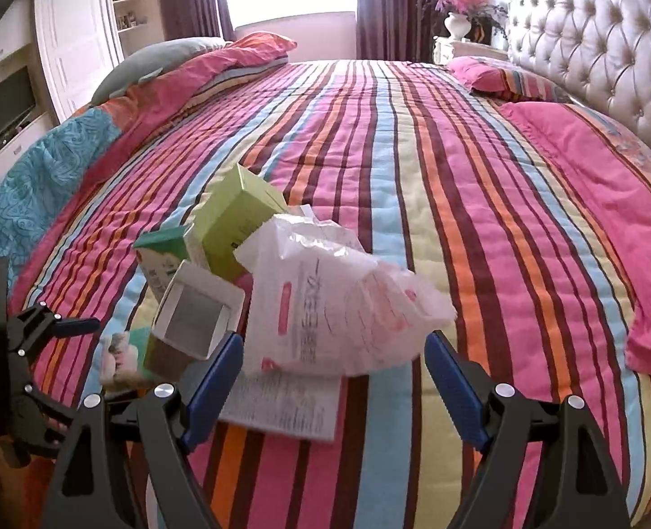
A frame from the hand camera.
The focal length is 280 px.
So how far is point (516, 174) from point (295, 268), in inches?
~15.5 in
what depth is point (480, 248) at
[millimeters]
~251 mm
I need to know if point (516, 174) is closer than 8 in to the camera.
no
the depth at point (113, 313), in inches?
~9.4 in
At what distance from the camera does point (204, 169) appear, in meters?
~0.405 m
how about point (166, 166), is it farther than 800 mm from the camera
no
